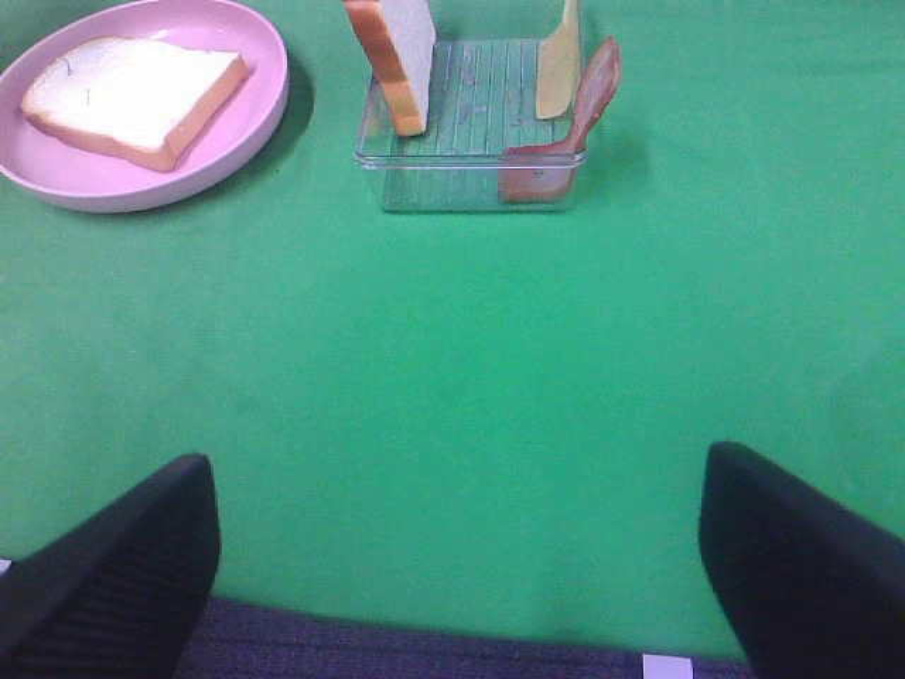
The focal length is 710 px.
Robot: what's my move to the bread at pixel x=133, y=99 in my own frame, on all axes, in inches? left: 8.0 inches / up: 1.5 inches / forward: 15.6 inches
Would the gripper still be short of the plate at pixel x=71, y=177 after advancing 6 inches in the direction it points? yes
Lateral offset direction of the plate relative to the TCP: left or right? left
